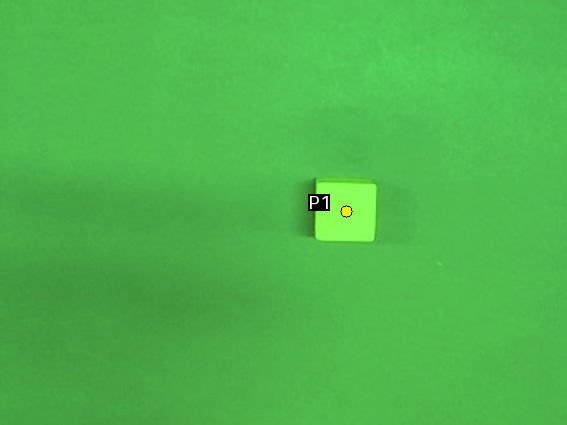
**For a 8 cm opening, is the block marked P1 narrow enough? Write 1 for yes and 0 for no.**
1

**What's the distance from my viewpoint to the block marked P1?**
~57.9 cm

